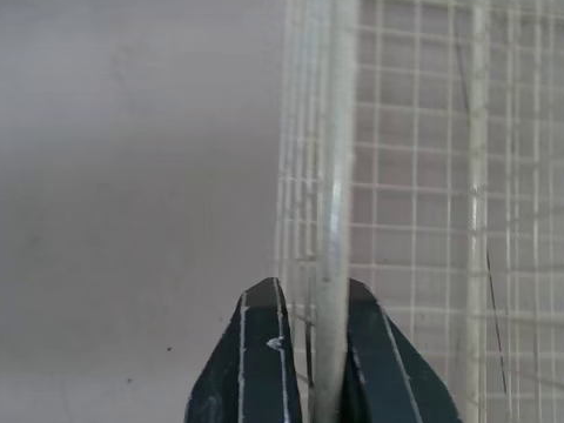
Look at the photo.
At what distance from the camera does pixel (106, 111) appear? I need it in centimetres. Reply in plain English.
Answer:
Pixel (106, 111) sits 15.8 centimetres from the camera.
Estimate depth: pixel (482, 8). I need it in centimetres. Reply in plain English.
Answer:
The distance from the camera to pixel (482, 8) is 19.3 centimetres.
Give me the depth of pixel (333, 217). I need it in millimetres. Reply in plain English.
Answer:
The range from the camera to pixel (333, 217) is 70 millimetres.
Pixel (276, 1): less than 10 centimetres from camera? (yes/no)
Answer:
No.
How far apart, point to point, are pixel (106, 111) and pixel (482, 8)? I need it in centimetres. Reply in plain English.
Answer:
Pixel (482, 8) lies at a distance from pixel (106, 111) of about 15.3 centimetres.
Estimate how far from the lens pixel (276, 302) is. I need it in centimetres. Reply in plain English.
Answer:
From the viewpoint of this photo, pixel (276, 302) is 7.2 centimetres away.
